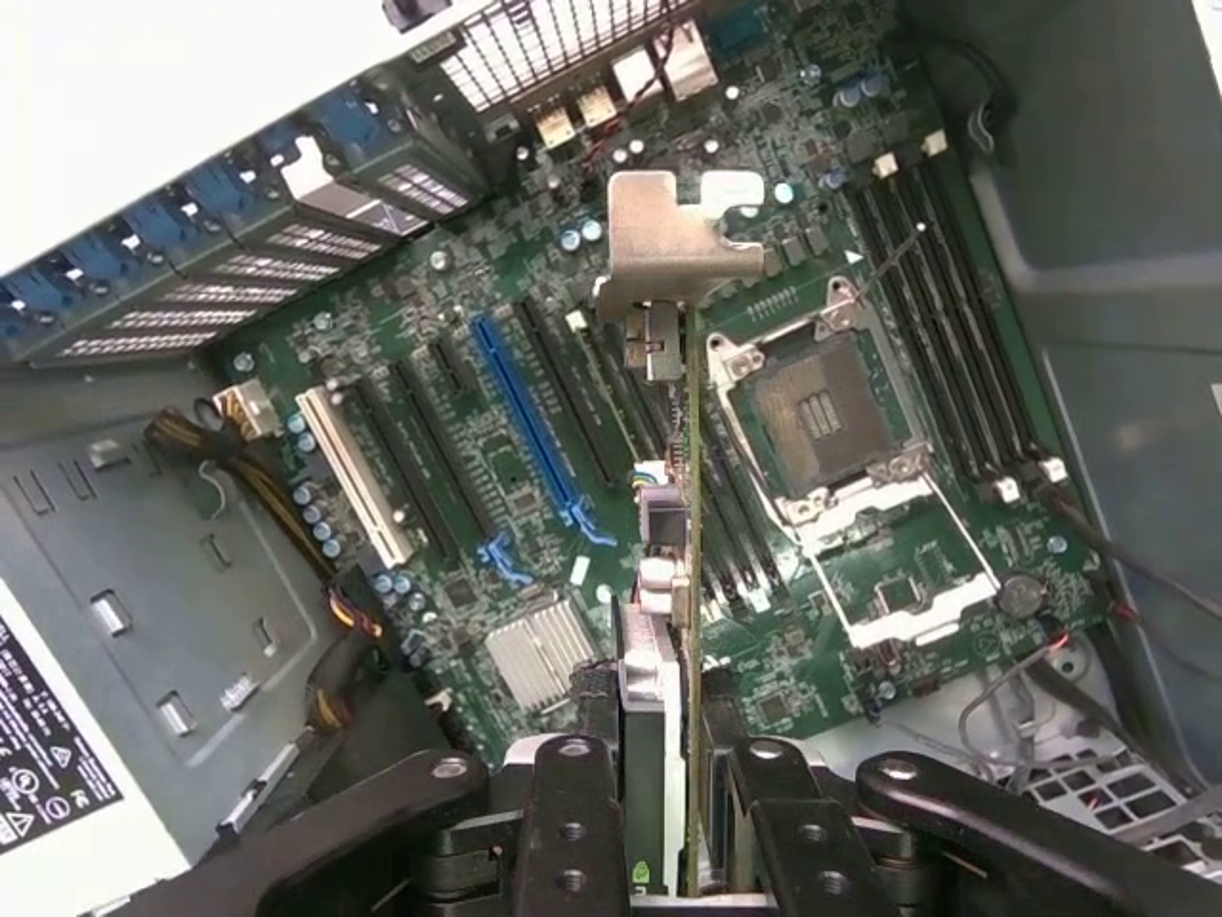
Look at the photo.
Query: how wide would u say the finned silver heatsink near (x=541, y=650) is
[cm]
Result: I'd put it at 4.3 cm.
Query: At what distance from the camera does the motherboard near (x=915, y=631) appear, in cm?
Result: It's 29.2 cm away.
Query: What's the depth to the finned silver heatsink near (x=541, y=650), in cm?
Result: Its depth is about 34.7 cm.
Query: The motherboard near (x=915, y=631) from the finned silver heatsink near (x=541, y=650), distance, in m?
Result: Straight line: 0.162 m.
